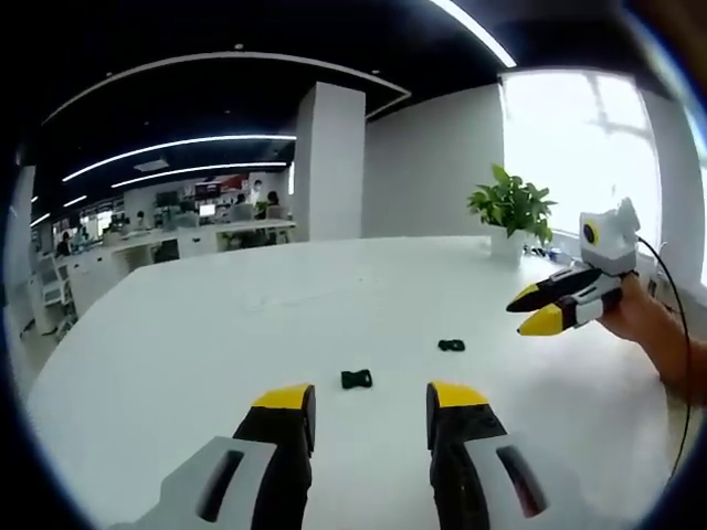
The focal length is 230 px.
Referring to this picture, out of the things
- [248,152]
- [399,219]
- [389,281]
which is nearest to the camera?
[389,281]

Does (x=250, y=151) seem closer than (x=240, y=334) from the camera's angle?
No

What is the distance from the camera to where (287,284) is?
1.550ft

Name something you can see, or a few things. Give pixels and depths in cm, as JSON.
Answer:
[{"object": "big white table", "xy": [199, 331], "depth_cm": 26.7}, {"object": "potted plant", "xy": [513, 210], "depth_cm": 68.1}]

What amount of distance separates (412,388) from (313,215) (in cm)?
248.7

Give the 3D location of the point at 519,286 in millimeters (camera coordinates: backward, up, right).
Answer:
(-492, -21, 387)

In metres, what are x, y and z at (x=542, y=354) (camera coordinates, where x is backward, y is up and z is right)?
(-0.230, -0.101, 0.235)

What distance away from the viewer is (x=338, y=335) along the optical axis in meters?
0.295

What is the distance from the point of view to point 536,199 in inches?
25.76

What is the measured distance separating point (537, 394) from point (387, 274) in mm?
427

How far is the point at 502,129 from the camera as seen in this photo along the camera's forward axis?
1705 millimetres

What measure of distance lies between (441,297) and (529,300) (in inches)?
7.87

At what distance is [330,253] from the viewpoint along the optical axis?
76.8 centimetres

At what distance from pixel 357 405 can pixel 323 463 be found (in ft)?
0.214

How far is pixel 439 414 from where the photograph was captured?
7.5cm

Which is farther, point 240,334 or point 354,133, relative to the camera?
point 354,133

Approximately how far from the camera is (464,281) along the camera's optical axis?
0.522 m

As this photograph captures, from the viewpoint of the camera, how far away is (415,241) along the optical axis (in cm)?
109.1
